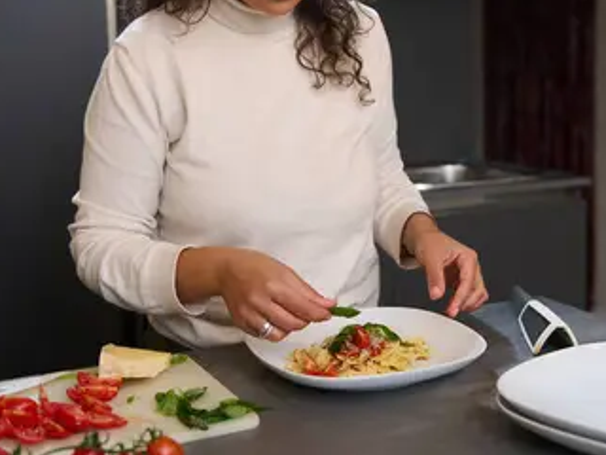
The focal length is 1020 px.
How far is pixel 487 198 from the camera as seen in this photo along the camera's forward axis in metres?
2.70

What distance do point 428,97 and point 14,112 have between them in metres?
1.46

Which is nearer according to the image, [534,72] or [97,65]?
[97,65]

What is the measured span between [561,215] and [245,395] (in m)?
1.90

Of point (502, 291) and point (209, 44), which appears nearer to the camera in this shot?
point (209, 44)

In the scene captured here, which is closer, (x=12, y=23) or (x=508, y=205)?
(x=12, y=23)

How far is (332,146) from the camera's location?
1330mm

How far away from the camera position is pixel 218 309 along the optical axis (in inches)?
50.7

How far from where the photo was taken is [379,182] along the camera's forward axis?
1450mm

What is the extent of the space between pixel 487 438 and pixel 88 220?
55cm

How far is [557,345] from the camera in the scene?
112 centimetres

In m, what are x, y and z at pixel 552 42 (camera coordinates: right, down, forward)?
(1.04, -0.77, 4.19)

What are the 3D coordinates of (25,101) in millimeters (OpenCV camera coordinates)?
(-553, -252, 2062)

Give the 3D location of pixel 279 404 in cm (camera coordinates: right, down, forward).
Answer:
(-2, 17, 100)

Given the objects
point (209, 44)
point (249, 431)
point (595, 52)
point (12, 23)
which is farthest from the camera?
point (595, 52)

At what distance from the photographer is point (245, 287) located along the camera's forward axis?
40.5 inches

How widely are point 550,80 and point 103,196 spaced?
3.31 m

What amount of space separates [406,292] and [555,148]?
1.93m

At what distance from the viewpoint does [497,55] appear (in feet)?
14.8

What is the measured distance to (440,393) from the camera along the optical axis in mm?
1024

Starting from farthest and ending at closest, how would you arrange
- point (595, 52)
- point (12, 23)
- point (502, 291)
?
point (595, 52) → point (502, 291) → point (12, 23)

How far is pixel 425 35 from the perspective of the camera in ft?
10.1

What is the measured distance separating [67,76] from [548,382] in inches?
55.4
